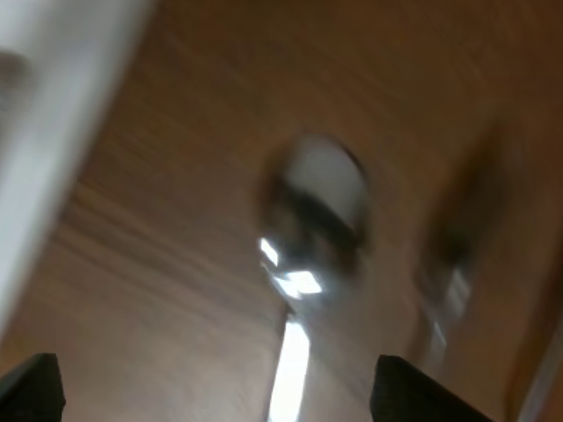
Depth to pixel column 430, row 279, please. Answer in a sentence.
Along the camera's viewing axis, pixel column 430, row 279 is 21.0 cm out.
If I drew a straight line from pixel column 556, row 45 to pixel column 547, row 187, how long would it be? Answer in a sentence.
Pixel column 556, row 45 and pixel column 547, row 187 sit about 5.5 cm from each other.
I want to know how far pixel column 556, row 45 is from the camera. Answer in a sentence.
The distance from the camera to pixel column 556, row 45 is 18.9 cm.
Determine whether pixel column 247, row 152 is positioned at a distance of less than 40 cm from the camera.
yep
